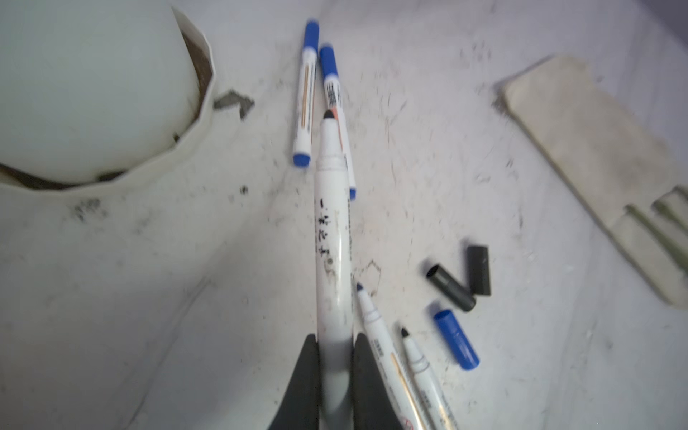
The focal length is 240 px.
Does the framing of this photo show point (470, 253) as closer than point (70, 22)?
No

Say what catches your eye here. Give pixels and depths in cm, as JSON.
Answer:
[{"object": "blue cap", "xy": [455, 341], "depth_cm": 16.0}, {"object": "uncapped white pen", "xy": [331, 241], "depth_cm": 8.6}]

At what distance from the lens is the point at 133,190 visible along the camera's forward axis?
0.166 m

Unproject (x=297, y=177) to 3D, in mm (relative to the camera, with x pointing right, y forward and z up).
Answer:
(-31, 188, 25)

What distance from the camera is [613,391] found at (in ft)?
0.579

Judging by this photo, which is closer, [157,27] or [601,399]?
[157,27]

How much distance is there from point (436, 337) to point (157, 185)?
0.220 m

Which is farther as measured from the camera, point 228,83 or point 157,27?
point 228,83

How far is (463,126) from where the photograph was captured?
0.229 m

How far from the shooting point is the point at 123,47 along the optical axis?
0.367 feet

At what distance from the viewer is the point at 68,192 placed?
5.69 inches

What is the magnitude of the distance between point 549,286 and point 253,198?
242mm

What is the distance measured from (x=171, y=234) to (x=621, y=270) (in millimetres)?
361

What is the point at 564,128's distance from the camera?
241mm

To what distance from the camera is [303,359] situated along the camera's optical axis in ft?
0.257

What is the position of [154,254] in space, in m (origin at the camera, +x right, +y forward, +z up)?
(-0.119, 0.157, -0.026)

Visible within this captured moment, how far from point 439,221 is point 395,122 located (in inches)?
3.58

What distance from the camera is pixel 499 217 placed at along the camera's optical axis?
205 mm
